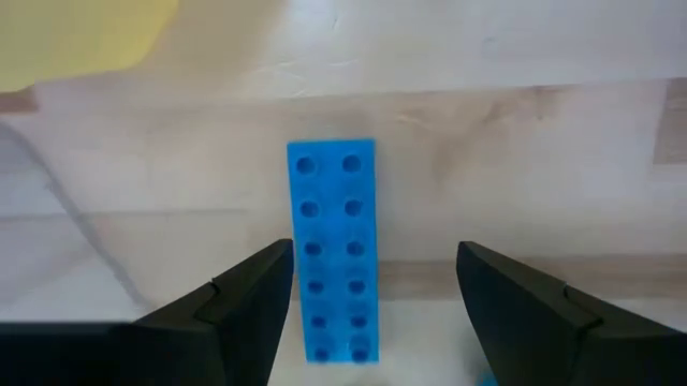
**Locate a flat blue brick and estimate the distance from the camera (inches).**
[332, 252], 5.3 inches

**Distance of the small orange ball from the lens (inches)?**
can't see any small orange ball

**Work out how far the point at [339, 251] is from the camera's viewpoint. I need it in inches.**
5.3

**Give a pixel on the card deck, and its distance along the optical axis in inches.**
not in the image

